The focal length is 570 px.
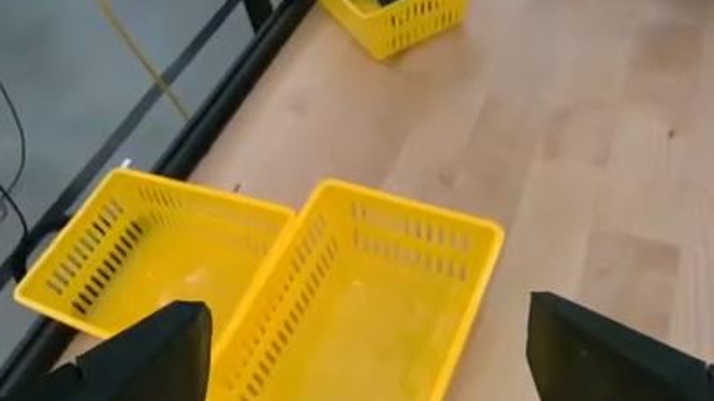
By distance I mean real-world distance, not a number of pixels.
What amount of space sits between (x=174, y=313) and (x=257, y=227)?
0.273 meters

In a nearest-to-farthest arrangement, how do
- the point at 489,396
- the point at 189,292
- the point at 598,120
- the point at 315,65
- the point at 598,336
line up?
1. the point at 598,336
2. the point at 489,396
3. the point at 189,292
4. the point at 598,120
5. the point at 315,65

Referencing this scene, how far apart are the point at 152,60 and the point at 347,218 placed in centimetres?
200.7

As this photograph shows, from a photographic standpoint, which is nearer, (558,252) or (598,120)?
(558,252)

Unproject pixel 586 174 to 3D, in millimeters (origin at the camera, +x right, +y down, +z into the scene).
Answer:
(152, -17, 391)

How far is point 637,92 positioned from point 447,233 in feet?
0.685

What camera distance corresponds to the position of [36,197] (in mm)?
1748

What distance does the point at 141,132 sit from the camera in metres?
1.860

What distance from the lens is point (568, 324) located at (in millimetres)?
93

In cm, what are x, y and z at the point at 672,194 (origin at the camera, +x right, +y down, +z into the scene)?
(19.7, -0.4, 37.0)

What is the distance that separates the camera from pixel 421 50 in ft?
1.657

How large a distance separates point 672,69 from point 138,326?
45.8 cm

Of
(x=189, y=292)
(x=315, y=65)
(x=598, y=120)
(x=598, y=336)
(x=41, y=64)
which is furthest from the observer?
(x=41, y=64)

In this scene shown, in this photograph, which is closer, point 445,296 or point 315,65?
point 445,296

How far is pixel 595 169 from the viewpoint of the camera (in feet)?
1.287

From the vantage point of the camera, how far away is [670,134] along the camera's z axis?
40.0 cm

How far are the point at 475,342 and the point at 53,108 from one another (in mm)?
2141

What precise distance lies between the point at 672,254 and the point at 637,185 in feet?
0.176

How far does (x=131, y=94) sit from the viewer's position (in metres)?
2.014

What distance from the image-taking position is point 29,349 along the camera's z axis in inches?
13.89

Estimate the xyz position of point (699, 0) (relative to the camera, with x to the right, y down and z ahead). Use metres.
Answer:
(0.275, -0.161, 0.481)

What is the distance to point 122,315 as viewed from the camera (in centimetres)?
37.5

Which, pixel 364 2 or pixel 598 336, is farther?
pixel 364 2
